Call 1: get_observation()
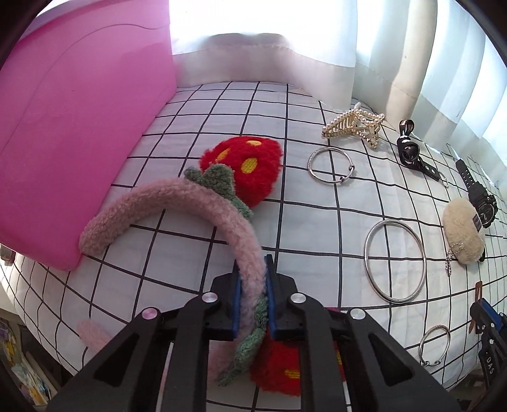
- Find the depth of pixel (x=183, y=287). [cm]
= 12.1
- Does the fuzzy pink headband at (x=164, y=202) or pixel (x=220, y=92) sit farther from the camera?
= pixel (x=220, y=92)
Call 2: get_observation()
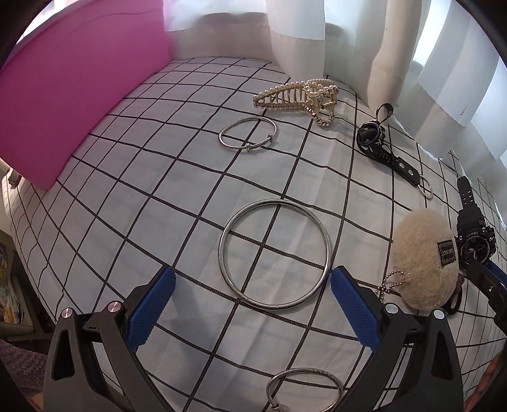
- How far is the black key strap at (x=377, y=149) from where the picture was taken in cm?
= 14.4
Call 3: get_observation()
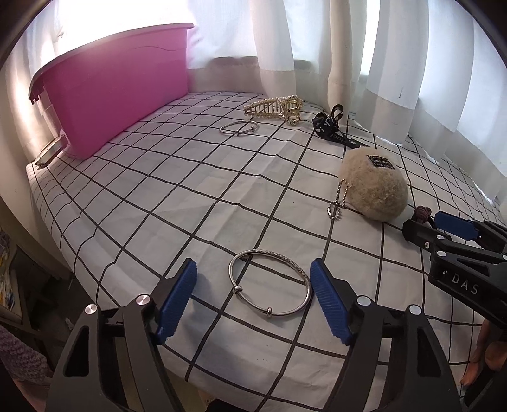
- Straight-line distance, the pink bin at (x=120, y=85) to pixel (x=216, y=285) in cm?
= 34.4
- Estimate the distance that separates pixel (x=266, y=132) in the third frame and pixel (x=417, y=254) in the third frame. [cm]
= 22.3
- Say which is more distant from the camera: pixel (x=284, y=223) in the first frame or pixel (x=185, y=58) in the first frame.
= pixel (x=185, y=58) in the first frame
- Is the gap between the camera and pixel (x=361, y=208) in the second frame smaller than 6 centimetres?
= no
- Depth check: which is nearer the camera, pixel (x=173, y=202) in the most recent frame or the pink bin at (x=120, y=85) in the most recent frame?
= pixel (x=173, y=202) in the most recent frame
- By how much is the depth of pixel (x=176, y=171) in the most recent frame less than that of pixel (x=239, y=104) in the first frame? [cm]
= 3.5
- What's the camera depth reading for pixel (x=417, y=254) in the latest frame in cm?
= 12.4
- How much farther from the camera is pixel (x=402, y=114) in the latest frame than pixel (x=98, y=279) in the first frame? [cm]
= 8.4
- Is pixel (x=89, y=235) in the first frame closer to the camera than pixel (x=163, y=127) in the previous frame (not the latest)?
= yes
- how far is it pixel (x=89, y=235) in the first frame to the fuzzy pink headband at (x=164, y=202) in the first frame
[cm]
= 7.9
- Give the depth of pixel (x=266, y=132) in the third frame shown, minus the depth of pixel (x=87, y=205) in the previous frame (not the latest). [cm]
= 10.5
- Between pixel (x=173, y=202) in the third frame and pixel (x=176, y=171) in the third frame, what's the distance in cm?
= 4.7
